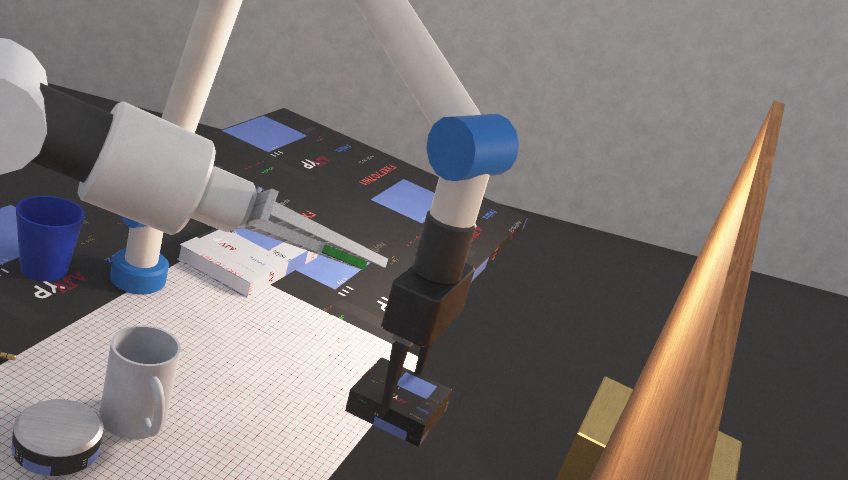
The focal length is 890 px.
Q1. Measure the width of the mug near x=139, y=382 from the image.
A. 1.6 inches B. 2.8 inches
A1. B

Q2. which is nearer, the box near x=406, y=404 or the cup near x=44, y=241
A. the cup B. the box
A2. B

